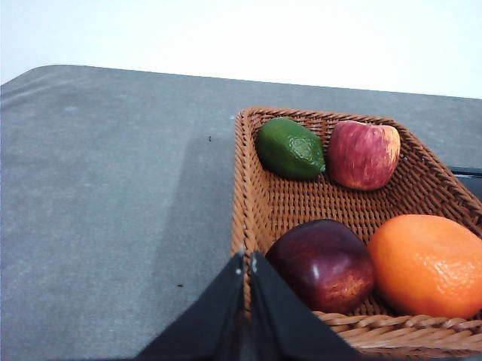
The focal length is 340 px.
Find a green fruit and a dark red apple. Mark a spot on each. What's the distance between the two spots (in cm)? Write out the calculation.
Green fruit: at (290, 149), depth ≈ 34.6 cm
Dark red apple: at (321, 263), depth ≈ 19.8 cm
Gap across the image ≈ 8.0 cm
Depth gap = 34.6 - 19.8 = 14.8 cm
Straight-line distance = sqrt(gap across the image^2 + depth gap^2) = sqrt(8.0^2 + 14.8^2) = 16.8 cm
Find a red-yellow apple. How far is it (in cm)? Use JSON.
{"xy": [363, 153], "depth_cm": 32.9}
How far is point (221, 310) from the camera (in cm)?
8.5
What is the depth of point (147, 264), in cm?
27.1
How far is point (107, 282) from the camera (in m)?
0.253
